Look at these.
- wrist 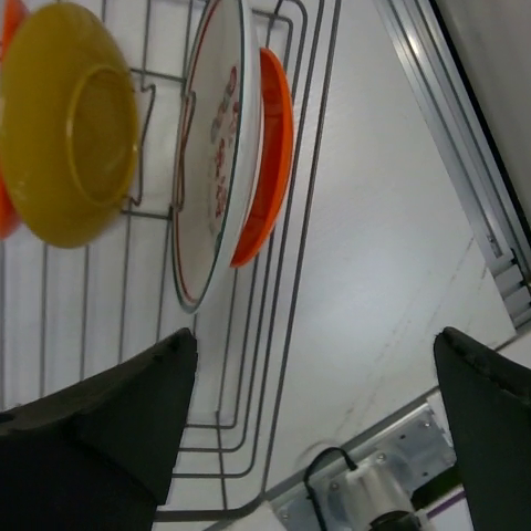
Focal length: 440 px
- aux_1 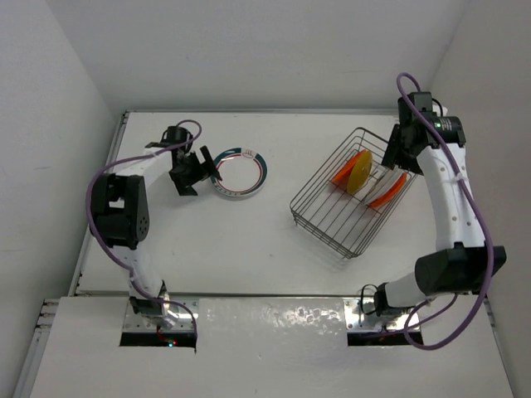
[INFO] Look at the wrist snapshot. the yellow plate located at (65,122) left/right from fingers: 13.5 cm left
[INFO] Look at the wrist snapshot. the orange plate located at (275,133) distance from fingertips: 14.1 cm
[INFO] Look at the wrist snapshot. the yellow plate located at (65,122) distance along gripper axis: 13.6 cm
